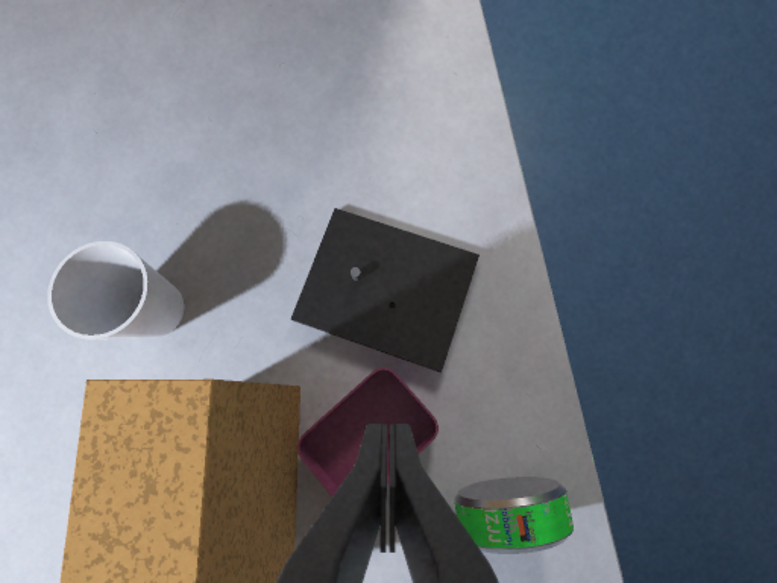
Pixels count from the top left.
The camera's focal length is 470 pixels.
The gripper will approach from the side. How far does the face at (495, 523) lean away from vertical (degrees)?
62
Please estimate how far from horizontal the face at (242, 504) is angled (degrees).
90
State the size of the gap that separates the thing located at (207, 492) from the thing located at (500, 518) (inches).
5.2
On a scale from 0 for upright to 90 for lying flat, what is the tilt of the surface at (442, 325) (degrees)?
90
